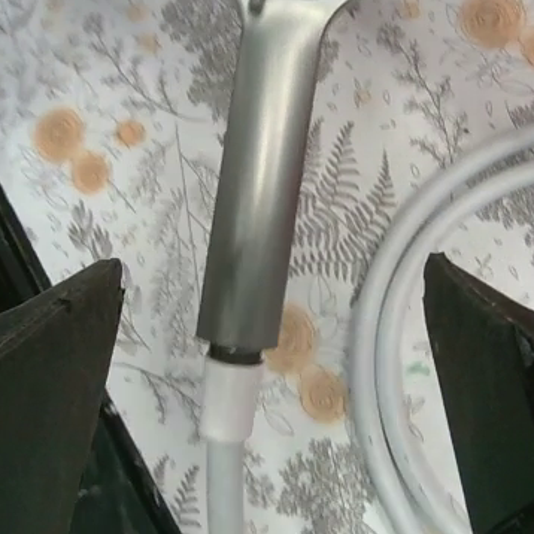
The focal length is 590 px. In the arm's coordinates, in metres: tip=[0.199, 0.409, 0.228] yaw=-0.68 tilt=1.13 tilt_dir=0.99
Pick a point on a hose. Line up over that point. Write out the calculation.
Hose: at (412, 495)
Where the gripper would land: (350, 315)
Gap right in the image ≈ 0.030 m
Gap up in the image ≈ -0.098 m
Image right, in the arm's axes = (cos(yaw), sin(yaw)) = (cos(-0.68), sin(-0.68)) = (0.778, -0.629)
Image up, in the arm's axes = (-sin(yaw), cos(yaw)) = (0.629, 0.778)
Move = gap right * image right + gap up * image up = 0.030 * (0.778, -0.629) + (-0.098) * (0.629, 0.778) = (-0.038, -0.095) m
Goal = tip + move = (0.199, 0.409) + (-0.038, -0.095) = (0.161, 0.314) m
Length of the move = sqrt((-0.038)^2 + (-0.095)^2) = 0.102 m
Lined up already (within 0.02 m)? 0.102 >= 0.02, so no
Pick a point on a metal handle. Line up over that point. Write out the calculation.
Metal handle: at (275, 79)
Where the gripper would land: (350, 315)
Gap right in the image ≈ -0.010 m
Gap up in the image ≈ 0.076 m
Image right, in the arm's axes = (cos(yaw), sin(yaw)) = (cos(-0.68), sin(-0.68)) = (0.778, -0.629)
Image up, in the arm's axes = (-sin(yaw), cos(yaw)) = (0.629, 0.778)
Move = gap right * image right + gap up * image up = -0.010 * (0.778, -0.629) + 0.076 * (0.629, 0.778) = (0.040, 0.065) m
Goal = tip + move = (0.199, 0.409) + (0.040, 0.065) = (0.239, 0.474) m
Length of the move = sqrt(0.040^2 + 0.065^2) = 0.076 m
Lined up already (within 0.02 m)? 0.076 >= 0.02, so no
